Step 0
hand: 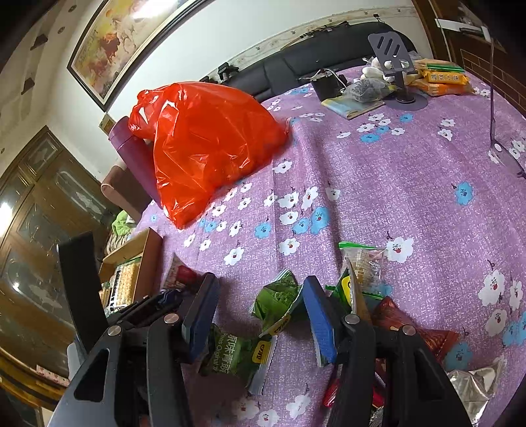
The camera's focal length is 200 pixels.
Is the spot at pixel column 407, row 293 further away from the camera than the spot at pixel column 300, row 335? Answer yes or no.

no

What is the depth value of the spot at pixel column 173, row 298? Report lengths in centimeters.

17.2

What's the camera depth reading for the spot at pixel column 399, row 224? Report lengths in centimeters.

14.1

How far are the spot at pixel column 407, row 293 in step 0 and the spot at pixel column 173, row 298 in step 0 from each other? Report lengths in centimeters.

19.8

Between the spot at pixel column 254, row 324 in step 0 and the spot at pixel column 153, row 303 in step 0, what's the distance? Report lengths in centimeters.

10.6

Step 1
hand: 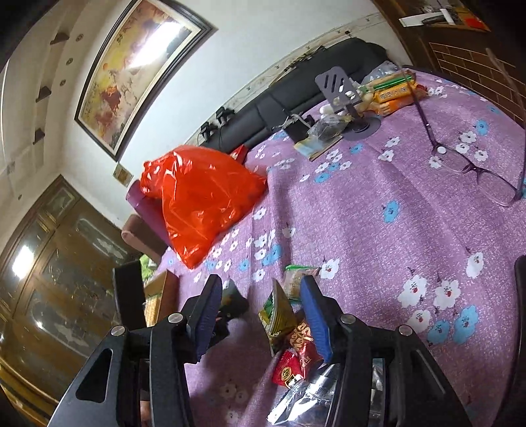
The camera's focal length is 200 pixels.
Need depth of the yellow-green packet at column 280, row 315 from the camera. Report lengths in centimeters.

15.5

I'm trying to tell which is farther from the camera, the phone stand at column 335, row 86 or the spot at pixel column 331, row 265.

phone stand at column 335, row 86

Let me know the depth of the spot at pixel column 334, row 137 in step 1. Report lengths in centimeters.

34.8

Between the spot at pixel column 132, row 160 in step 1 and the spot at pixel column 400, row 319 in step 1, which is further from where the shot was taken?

spot at pixel column 132, row 160 in step 1

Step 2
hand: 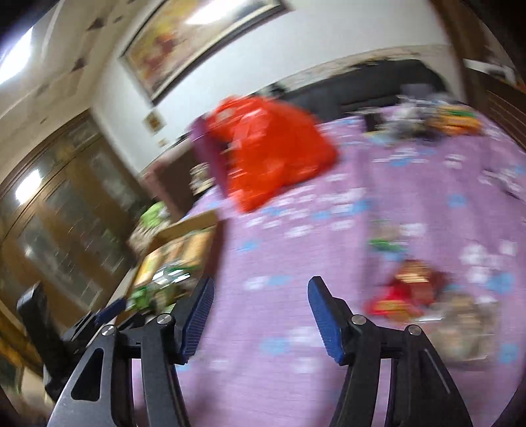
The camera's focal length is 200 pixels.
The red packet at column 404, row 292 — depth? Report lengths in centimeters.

14.5

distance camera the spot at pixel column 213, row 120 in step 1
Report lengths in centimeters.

155.6

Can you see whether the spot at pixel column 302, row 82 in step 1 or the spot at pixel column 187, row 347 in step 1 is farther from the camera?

spot at pixel column 302, row 82 in step 1

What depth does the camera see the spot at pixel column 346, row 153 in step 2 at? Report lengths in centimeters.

37.2

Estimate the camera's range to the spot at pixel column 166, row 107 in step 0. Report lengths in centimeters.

24.3

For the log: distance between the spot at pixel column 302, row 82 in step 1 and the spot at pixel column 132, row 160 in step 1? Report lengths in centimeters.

202.3

